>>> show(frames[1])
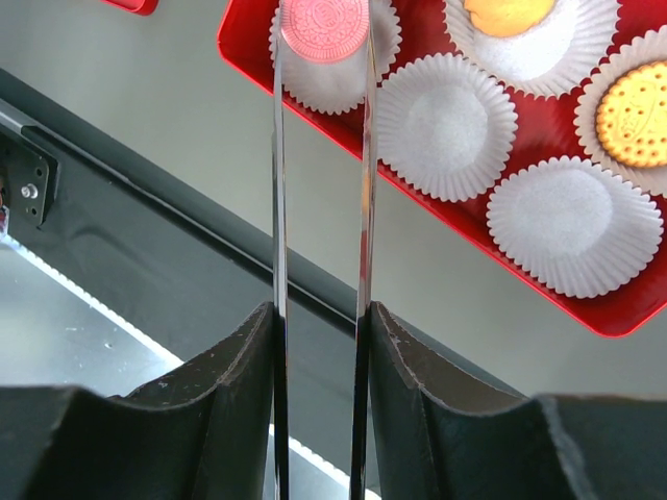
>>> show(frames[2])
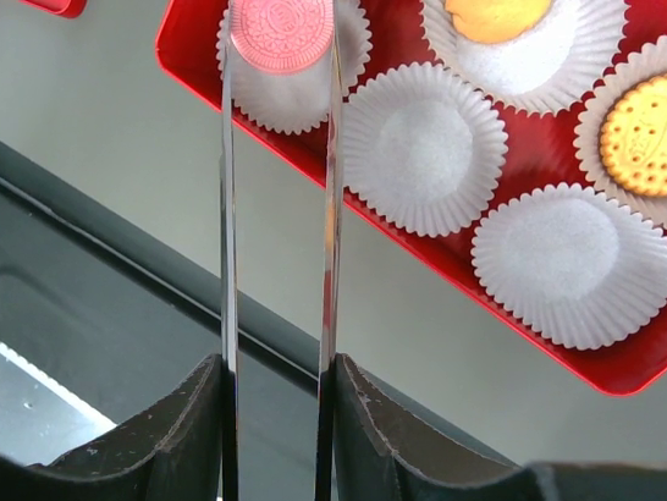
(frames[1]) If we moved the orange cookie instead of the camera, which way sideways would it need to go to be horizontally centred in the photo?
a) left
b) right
a
